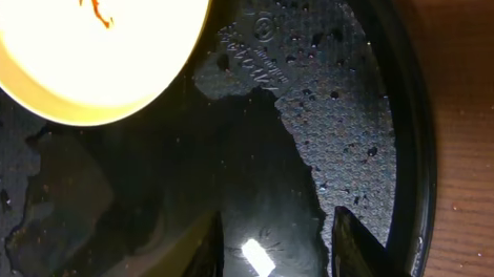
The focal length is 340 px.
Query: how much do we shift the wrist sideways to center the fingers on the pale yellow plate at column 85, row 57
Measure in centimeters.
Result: Left 12.5 cm.
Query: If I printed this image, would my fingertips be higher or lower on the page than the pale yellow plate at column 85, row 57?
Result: Lower.
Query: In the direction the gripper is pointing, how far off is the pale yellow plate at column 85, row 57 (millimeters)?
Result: Roughly 146 mm.
